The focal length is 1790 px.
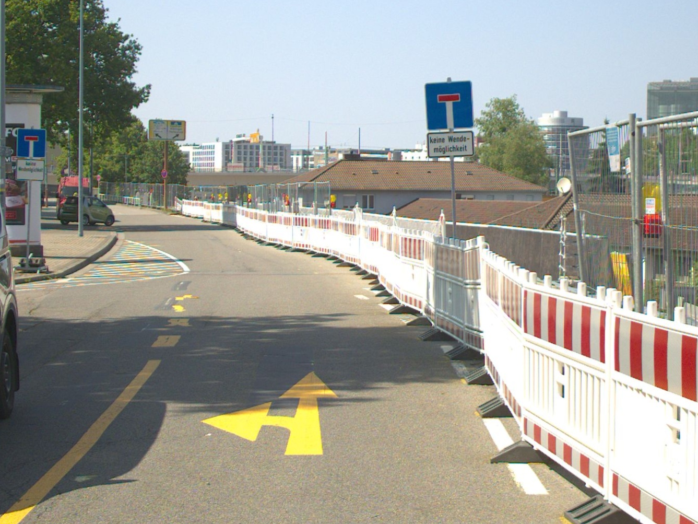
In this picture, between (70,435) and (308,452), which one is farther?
(70,435)

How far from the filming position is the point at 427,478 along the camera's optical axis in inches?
397

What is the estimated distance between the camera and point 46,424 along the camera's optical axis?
42.3ft

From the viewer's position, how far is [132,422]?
42.0 ft

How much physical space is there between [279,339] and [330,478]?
9.21 meters

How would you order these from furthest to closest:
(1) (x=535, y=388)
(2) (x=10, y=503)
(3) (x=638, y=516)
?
(1) (x=535, y=388) > (2) (x=10, y=503) > (3) (x=638, y=516)

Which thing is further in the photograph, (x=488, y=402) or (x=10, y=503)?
(x=488, y=402)

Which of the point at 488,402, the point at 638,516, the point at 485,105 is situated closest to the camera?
the point at 638,516

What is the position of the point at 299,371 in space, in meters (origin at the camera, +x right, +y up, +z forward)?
(-0.45, -0.99, 16.33)

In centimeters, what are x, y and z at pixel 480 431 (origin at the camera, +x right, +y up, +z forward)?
(88, -113, 1203)

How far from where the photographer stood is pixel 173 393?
14.6 metres

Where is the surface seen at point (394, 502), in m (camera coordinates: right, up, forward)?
(0.24, -1.24, 9.29)

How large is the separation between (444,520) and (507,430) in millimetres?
3273

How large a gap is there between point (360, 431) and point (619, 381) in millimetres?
3933

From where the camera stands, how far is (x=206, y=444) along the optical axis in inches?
454

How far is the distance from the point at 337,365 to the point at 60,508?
7.43m

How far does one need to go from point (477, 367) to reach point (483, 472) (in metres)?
6.03

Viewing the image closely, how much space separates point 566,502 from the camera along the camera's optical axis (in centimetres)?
923

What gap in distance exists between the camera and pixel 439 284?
21419mm

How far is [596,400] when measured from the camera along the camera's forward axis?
8939mm

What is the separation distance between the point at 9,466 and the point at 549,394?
3.28 metres

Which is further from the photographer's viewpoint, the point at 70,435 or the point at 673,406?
the point at 70,435

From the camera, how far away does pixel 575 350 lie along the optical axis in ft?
30.6
